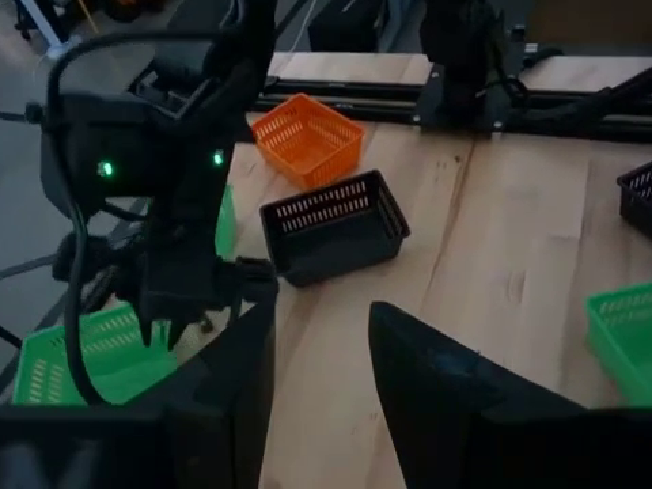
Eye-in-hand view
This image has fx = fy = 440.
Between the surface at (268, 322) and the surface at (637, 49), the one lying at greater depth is the surface at (637, 49).
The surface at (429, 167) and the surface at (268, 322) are 56 cm apart.
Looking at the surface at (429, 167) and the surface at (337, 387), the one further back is the surface at (429, 167).
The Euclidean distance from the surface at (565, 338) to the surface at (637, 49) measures 219 cm.
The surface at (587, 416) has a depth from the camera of 4 cm.
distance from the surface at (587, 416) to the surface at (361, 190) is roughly 53 cm
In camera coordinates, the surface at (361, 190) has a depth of 56 cm.
